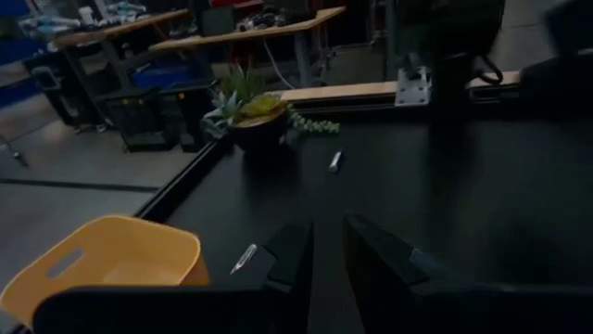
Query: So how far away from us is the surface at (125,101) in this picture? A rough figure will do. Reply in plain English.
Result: 2.5 m.
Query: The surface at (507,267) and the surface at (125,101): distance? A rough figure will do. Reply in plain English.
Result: Looks like 2.8 m.
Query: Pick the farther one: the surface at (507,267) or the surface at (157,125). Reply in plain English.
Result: That's the surface at (157,125).
